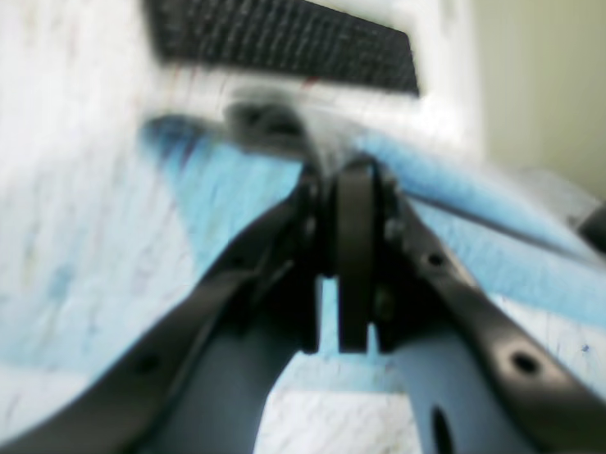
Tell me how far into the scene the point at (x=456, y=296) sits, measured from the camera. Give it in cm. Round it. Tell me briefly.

Maybe 7 cm.

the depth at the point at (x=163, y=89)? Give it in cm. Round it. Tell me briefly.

Around 41 cm.

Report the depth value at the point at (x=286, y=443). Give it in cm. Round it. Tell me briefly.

The depth is 45 cm.

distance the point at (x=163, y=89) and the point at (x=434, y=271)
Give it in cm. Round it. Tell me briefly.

Looks like 38 cm.

